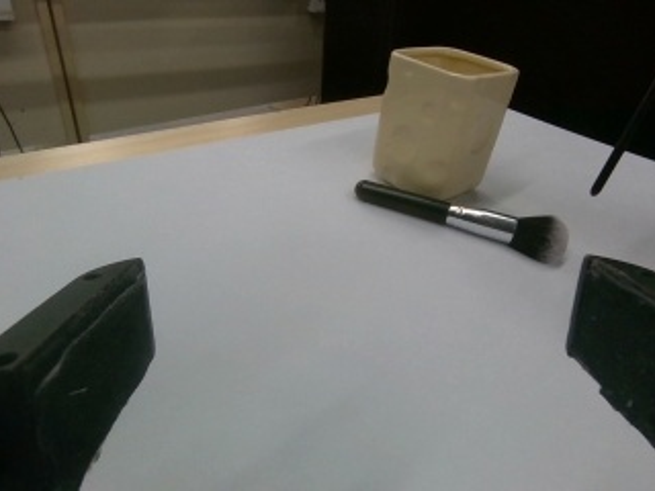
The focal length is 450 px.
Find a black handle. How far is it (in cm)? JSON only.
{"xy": [404, 201], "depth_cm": 35.6}
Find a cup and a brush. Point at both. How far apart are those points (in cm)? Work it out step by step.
Cup: pixel (449, 91), depth: about 32.0 cm
Brush: pixel (533, 236), depth: about 32.2 cm
Offset across the image: about 12.2 cm
Depth offset = 32.2 - 32.0 = 0.2 cm
Straight-line distance = sqrt(offset across the image^2 + depth offset^2) = sqrt(12.2^2 + 0.2^2) = 12.2 cm
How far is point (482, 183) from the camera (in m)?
0.424
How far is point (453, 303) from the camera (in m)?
0.278
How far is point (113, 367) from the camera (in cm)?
7.7
